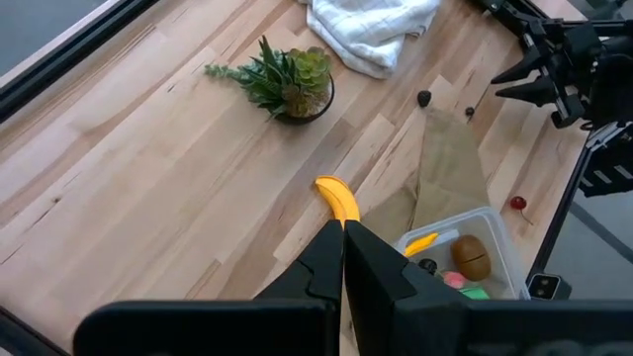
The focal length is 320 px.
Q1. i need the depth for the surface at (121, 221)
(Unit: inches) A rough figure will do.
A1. 16 in

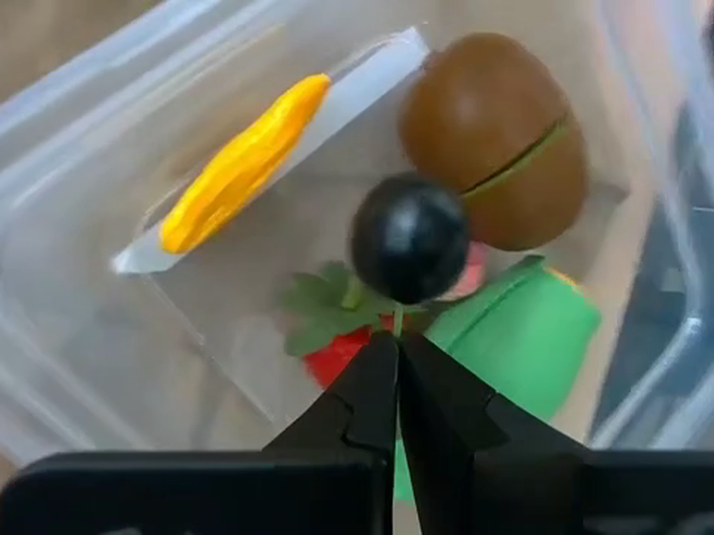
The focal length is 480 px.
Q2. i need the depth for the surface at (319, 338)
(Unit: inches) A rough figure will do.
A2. 6 in

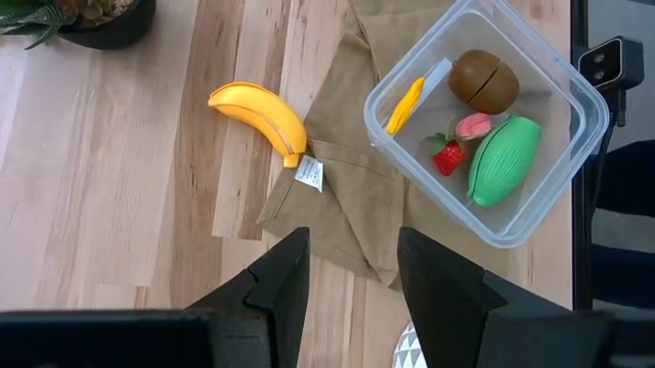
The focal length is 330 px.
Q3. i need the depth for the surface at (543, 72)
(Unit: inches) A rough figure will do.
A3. 12 in

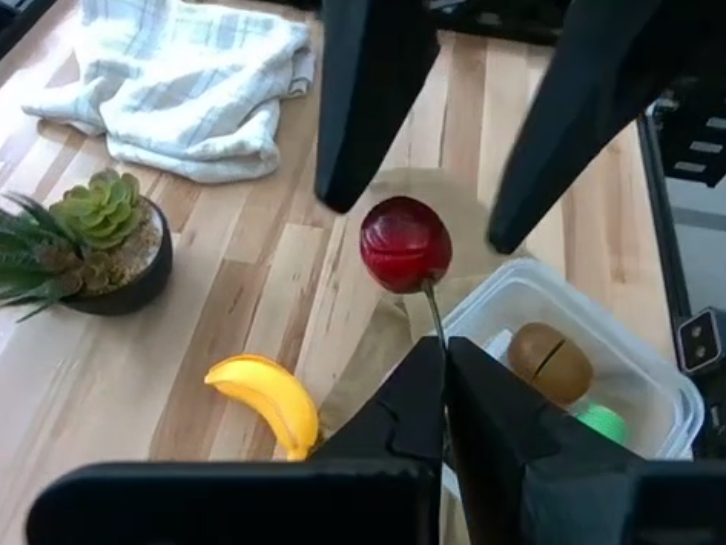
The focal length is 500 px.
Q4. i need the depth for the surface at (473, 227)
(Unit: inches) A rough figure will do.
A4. 19 in

